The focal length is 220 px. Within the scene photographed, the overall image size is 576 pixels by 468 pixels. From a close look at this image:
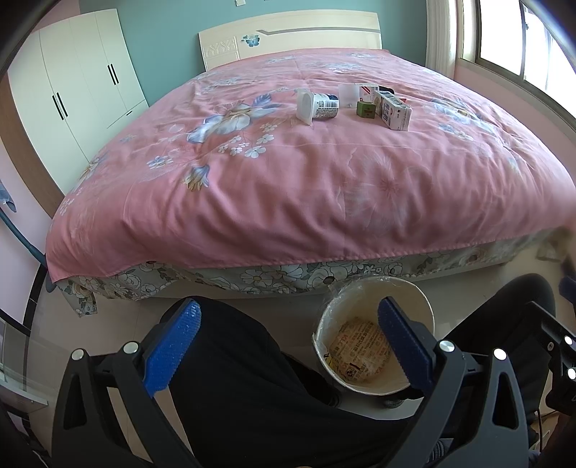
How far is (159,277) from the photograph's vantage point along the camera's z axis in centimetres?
45.5

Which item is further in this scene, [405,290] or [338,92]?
[338,92]

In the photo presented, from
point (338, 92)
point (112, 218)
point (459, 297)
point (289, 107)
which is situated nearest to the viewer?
point (112, 218)

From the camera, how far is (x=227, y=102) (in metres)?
0.54

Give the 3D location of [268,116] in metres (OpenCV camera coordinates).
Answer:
(-0.045, -0.245, 0.389)

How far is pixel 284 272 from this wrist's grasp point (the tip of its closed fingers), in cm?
25.2

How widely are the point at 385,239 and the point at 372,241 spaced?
0.070 ft

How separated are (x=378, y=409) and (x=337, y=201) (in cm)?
62.7

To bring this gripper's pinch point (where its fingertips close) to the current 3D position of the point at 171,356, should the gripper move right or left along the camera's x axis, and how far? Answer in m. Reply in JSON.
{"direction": "left", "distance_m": 0.051}

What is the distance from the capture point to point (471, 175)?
26.4 centimetres

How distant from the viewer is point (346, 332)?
23.79 inches

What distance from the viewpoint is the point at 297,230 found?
0.31m

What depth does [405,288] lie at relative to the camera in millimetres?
420

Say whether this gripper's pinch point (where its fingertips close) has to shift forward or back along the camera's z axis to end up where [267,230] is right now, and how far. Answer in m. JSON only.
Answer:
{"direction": "forward", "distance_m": 0.172}

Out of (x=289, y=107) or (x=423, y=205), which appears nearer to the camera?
(x=423, y=205)

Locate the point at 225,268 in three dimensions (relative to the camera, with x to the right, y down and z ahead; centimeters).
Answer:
(-11.8, 5.3, 38.6)

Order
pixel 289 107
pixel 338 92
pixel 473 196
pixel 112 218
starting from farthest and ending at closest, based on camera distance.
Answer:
pixel 338 92
pixel 289 107
pixel 112 218
pixel 473 196

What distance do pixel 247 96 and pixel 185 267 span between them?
514 millimetres

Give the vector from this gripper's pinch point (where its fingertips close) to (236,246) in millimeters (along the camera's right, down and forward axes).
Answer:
(-81, -24, 194)

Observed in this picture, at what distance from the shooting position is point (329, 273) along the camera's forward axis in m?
0.43

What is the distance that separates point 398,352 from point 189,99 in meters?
1.03

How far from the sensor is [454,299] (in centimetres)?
64.1

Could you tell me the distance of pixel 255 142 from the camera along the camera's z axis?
1.090ft

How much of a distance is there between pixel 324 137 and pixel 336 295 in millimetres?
282

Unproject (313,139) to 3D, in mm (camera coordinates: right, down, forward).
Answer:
(34, -151, 310)

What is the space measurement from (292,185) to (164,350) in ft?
0.83

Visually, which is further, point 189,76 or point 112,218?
point 189,76
